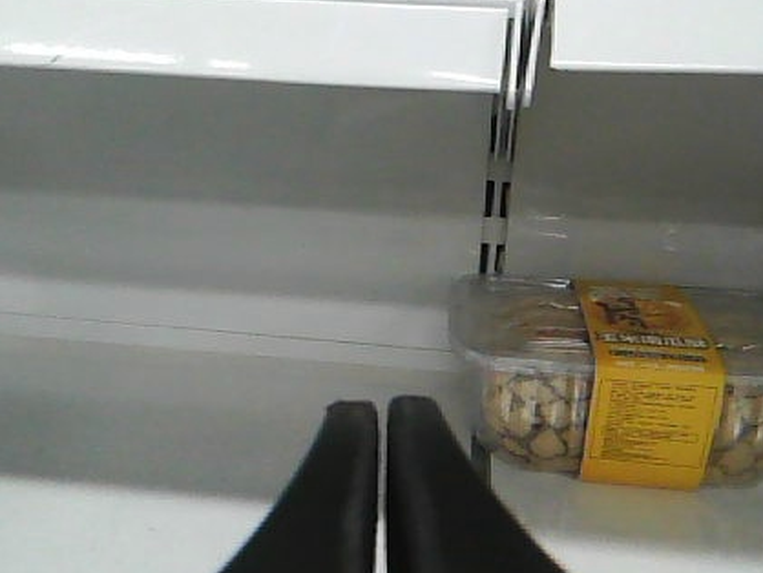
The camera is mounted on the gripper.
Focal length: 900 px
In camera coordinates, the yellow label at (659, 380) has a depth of 0.536 m.
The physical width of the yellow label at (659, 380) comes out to 0.074 m.
